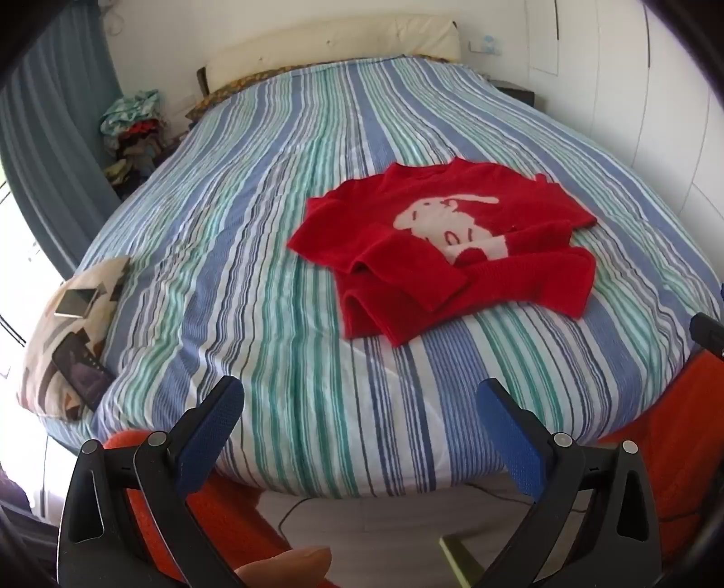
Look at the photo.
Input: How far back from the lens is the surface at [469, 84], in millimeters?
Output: 1040
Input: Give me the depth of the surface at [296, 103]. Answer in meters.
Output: 1.119
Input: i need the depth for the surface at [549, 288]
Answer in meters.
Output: 0.304
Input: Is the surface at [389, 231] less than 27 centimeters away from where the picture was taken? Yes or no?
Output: no
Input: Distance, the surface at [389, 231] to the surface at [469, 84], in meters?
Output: 1.290
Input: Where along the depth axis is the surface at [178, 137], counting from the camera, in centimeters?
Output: 153.2
